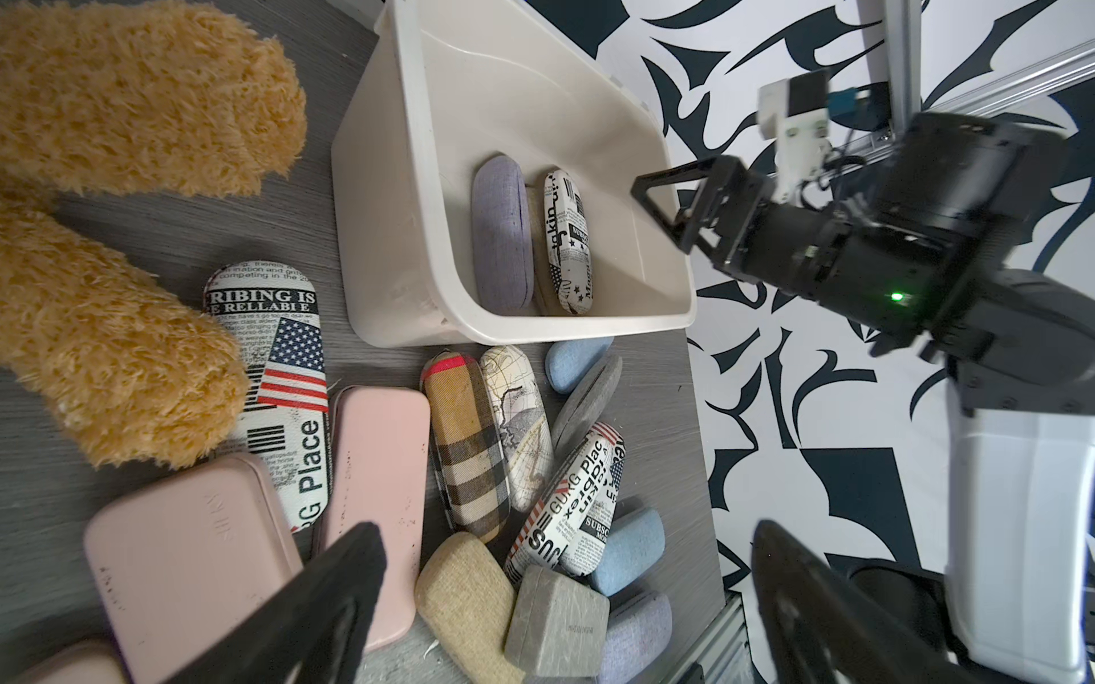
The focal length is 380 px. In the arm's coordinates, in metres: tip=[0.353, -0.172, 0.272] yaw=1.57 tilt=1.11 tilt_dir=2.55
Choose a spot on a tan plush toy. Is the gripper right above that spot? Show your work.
Tan plush toy: at (119, 89)
Spot straight below the gripper: (290, 511)
Gap right in the image ≈ -0.113 m
Gap up in the image ≈ 0.146 m
Image right, in the arm's axes = (cos(yaw), sin(yaw)) = (cos(1.57), sin(1.57)) = (0.001, 1.000)
Image up, in the arm's axes = (-sin(yaw), cos(yaw)) = (-1.000, 0.001)
Move = gap right × image right + gap up × image up = -0.113 × (0.001, 1.000) + 0.146 × (-1.000, 0.001) = (-0.146, -0.113) m
Goal = tip + move = (0.353, -0.172) + (-0.146, -0.113) = (0.207, -0.285) m
Distance to move = √((-0.146)² + (-0.113)²) = 0.185 m
Lined up (within 0.02 m)? 0.185 ≥ 0.02, so no
